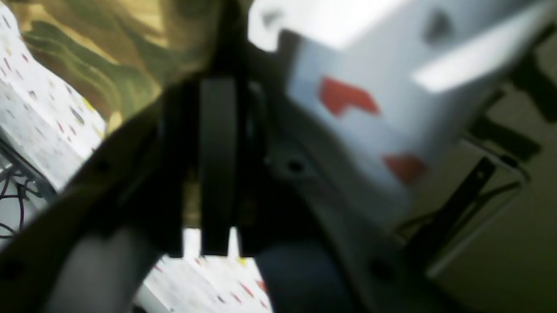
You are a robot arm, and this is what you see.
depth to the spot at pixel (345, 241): 7 centimetres
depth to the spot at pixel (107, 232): 7 centimetres
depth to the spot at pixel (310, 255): 8 centimetres
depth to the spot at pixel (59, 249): 6 centimetres
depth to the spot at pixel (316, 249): 7 centimetres
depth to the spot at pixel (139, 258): 9 centimetres
